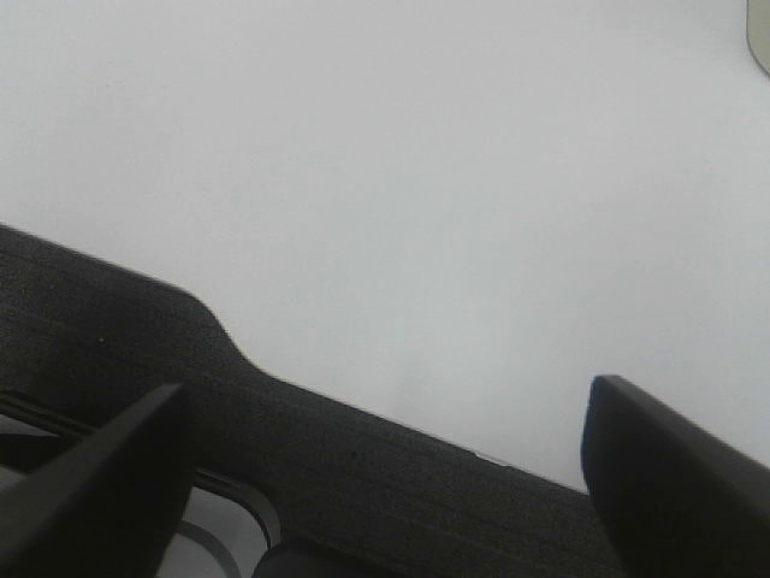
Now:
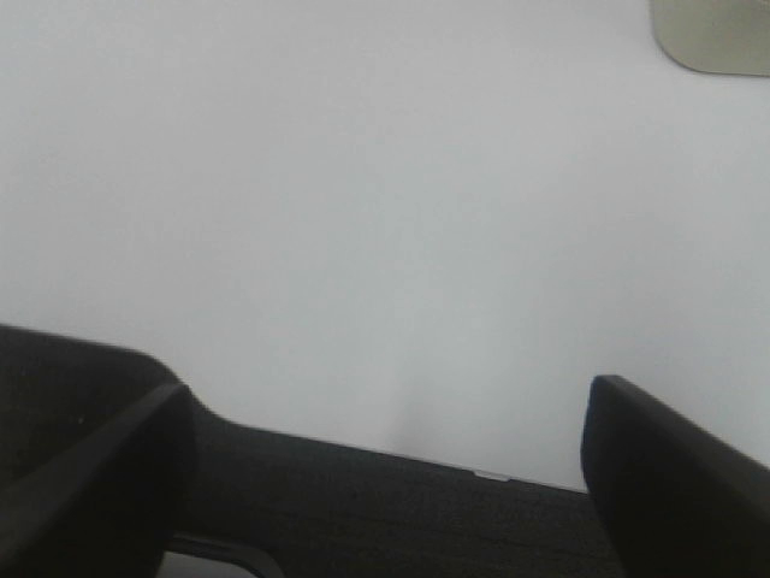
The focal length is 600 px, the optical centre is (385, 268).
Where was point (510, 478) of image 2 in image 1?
[508, 465]
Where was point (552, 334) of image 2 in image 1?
[574, 331]
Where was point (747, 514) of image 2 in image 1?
on the gripper
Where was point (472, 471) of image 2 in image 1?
[472, 451]
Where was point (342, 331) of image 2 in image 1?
[366, 295]
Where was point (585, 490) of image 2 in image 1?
[582, 489]
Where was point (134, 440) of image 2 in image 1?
on the gripper
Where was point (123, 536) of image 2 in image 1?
on the gripper
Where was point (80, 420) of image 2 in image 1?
[100, 340]
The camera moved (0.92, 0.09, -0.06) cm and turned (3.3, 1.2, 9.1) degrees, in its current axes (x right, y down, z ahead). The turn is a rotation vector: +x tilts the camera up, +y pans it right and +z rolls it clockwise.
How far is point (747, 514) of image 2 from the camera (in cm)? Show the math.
In image 1: it moves with the camera, so can't triangulate
Depth by eye ~ 7.2 cm
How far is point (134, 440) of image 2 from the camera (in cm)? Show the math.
In image 1: it moves with the camera, so can't triangulate
Depth by eye ~ 9.4 cm
